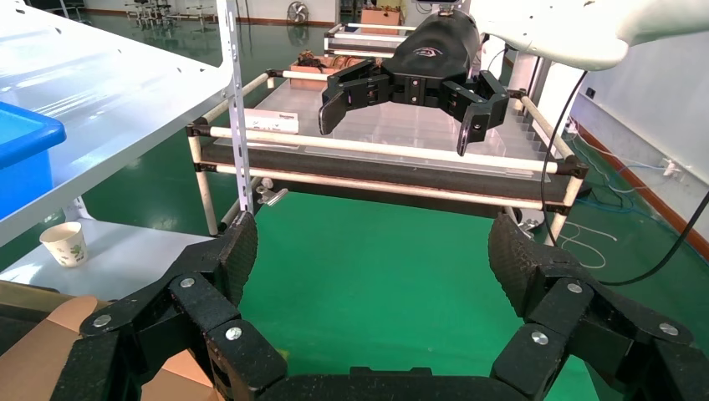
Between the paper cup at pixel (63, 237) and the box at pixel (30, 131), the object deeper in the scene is the paper cup.
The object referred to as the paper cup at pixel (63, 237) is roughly 3.6 inches long.
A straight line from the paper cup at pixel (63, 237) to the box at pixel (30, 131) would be 23.0 inches long.
